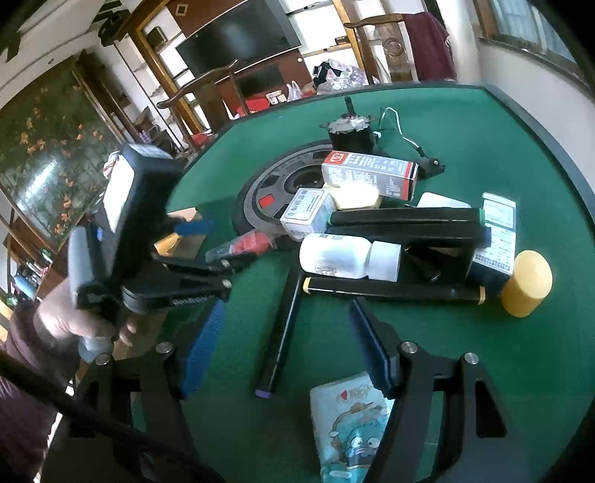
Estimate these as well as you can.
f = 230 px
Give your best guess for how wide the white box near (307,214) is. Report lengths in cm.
About 4.3cm
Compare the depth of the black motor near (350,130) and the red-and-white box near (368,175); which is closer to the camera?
The red-and-white box
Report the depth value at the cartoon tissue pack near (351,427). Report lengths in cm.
About 9.7cm
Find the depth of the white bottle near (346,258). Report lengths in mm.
About 170mm
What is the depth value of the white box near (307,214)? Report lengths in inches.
About 8.2in
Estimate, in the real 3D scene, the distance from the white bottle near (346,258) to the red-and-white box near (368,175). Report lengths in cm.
About 8.6cm
